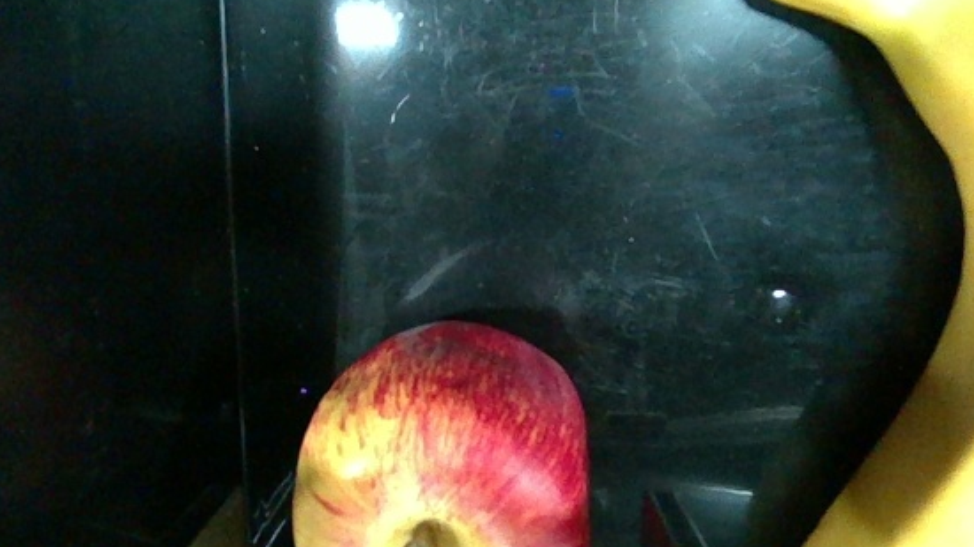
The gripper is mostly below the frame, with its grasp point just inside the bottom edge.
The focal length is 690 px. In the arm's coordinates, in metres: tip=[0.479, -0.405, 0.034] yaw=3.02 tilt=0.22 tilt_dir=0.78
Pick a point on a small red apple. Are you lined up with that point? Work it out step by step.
Small red apple: pixel (445, 494)
Spot straight below the gripper: (442, 527)
Offset right in the image ≈ 0.007 m
Offset up in the image ≈ 0.027 m
Image right, in the arm's axes = (cos(yaw), sin(yaw)) = (cos(3.02), sin(3.02)) = (-0.993, 0.121)
Image up, in the arm's axes = (-sin(yaw), cos(yaw)) = (-0.121, -0.993)
Move = offset right × image right + offset up × image up = 0.007 × (-0.993, 0.121) + 0.027 × (-0.121, -0.993) = (-0.010, -0.026) m
Goal = tip + move = (0.479, -0.405) + (-0.010, -0.026) = (0.469, -0.431) m
Distance to move = √((-0.010)² + (-0.026)²) = 0.028 m
Lined up (within 0.02 m)? 0.028 ≥ 0.02, so no
